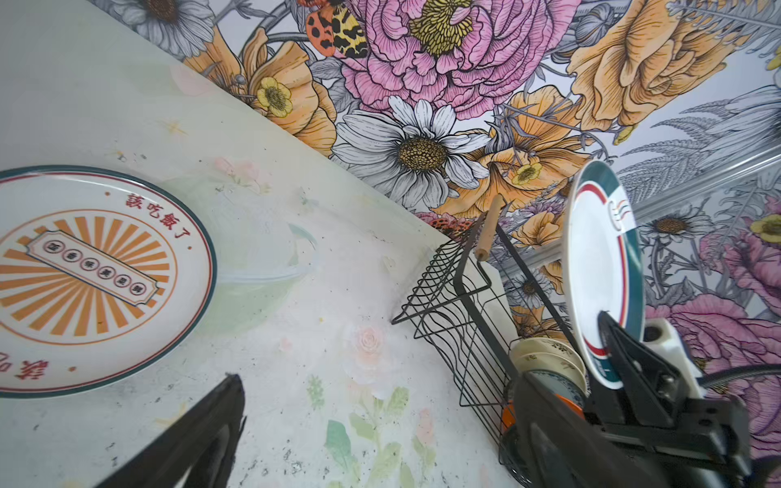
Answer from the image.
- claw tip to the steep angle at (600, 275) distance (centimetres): 28
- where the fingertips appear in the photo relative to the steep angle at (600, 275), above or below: below
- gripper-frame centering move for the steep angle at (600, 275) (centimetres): right 22, down 6
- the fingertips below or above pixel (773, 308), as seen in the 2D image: below
